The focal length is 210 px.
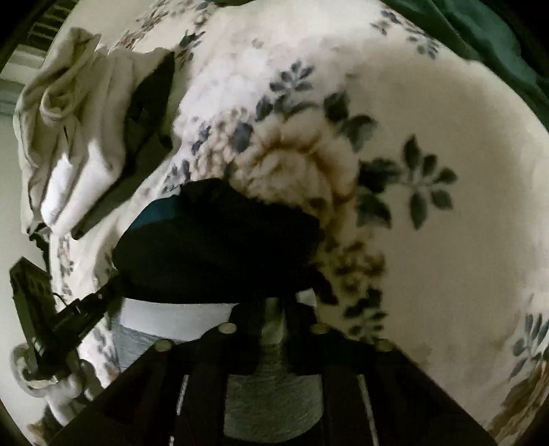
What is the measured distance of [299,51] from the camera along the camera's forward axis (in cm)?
14.0

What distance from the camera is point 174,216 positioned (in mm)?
141

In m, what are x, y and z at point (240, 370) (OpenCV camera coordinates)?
(-0.013, 0.056, 0.071)

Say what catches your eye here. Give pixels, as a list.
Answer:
- blanket (446, 120)

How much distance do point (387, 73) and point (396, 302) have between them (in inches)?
6.74

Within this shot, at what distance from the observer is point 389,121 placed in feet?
0.38

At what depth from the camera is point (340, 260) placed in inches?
5.36

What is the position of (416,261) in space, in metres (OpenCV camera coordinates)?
(0.095, 0.020, 0.115)

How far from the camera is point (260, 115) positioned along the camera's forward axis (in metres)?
0.16

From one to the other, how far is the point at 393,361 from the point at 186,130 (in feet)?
0.81

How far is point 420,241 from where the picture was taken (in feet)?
0.37

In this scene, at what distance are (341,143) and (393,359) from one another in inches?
5.15

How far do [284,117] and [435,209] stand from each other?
0.423ft

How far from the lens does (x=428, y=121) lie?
103mm

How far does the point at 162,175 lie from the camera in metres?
0.21

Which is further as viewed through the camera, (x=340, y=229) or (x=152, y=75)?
(x=152, y=75)
